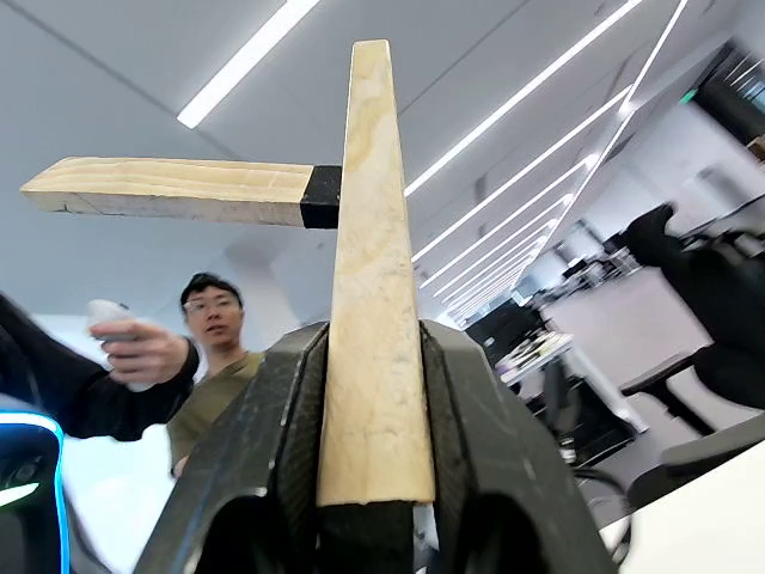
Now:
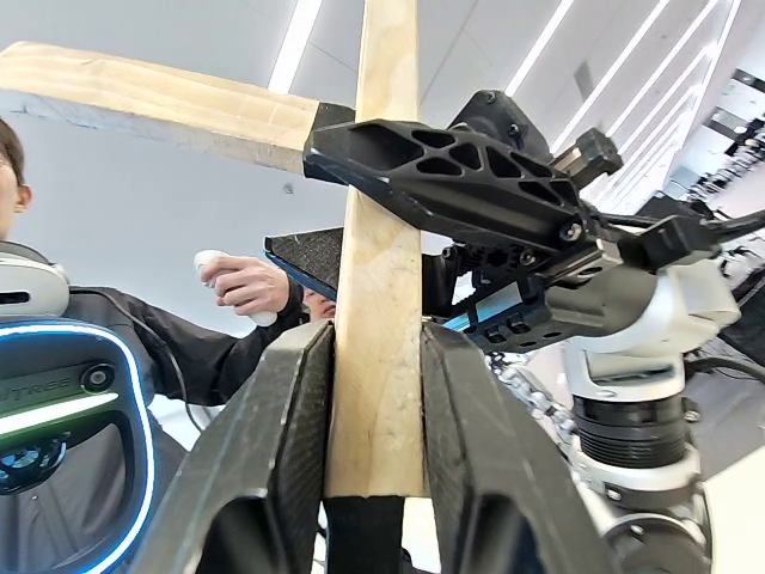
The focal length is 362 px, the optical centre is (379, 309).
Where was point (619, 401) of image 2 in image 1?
hidden
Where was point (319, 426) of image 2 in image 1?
on the gripper
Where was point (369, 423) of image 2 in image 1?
moved
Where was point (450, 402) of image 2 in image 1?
on the gripper
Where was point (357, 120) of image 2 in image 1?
moved
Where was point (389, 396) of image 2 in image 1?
moved
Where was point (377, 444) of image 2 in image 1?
moved
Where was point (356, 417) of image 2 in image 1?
moved
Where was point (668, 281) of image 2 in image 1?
hidden
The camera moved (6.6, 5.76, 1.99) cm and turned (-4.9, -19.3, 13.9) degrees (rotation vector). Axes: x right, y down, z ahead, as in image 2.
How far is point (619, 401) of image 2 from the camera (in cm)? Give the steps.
Same point in image 1: hidden, so can't triangulate
Estimated depth ~ 20.7 cm
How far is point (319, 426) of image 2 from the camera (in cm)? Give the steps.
Same point in image 1: it moves with the camera, so can't triangulate
Estimated depth ~ 7.3 cm
